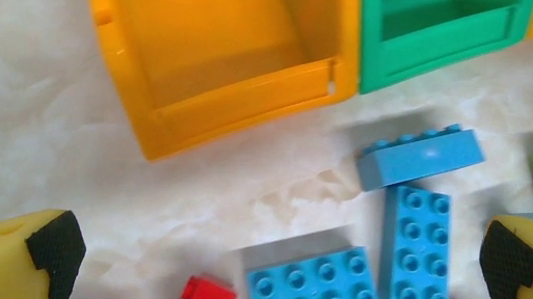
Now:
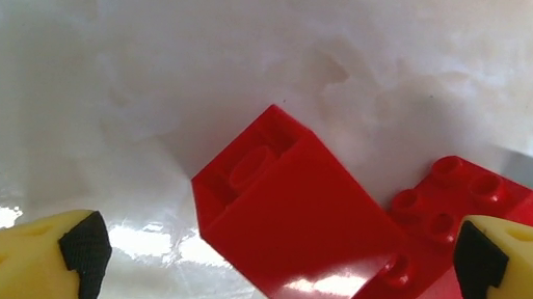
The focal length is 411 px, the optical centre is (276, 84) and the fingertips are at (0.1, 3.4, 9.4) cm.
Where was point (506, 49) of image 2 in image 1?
[203, 197]
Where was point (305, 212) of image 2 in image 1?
out of view
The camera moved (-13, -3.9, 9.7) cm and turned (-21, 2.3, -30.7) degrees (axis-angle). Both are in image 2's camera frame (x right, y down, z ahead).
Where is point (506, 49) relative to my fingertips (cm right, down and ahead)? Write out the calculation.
In image 1: (203, 197)
Lens distortion: small
With the camera's turn undone = (203, 197) rotated by (21, -2.3, 30.7) degrees = (180, -6)
Shift in x = 180 - 506 = -326 px
Pixels from centre = 180 - 276 = -96 px
Depth = (focal length * move right - pixels from centre * move ahead) / shift = (411 * (-13) - (-96) * 9.7) / (-326) = (-5343 - (-931.2)) / (-326) = -4411.8 / (-326) = 13.5 cm
Right of the camera = (x - centre x) * depth / focal length = (506 - 276) * 13.5 / 411 = 7.6 cm
Down from the camera = (y - centre y) * depth / focal length = (49 - 84) * 13.5 / 411 = -1.1 cm
Offset = (right, down, depth) - fingertips = (7.6, -1.1, 13.5) - (0.1, 3.4, 9.4) = (7.5, -4.5, 4.1) cm
If I closed now, would that point be between the fingertips? no
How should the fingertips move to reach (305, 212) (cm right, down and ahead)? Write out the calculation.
In image 1: out of view, so can't triangulate
Depth by eye: about 8.7 cm
Right of the camera = (x - centre x) * depth / focal length = (305 - 276) * 8.7 / 411 = 0.6 cm
Down from the camera = (y - centre y) * depth / focal length = (212 - 84) * 8.7 / 411 = 2.7 cm
Offset = (right, down, depth) - fingertips = (0.6, 2.7, 8.7) - (0.1, 3.4, 9.4) = (0.5, -0.7, -0.7) cm
If I closed now, would that point be between the fingertips? yes
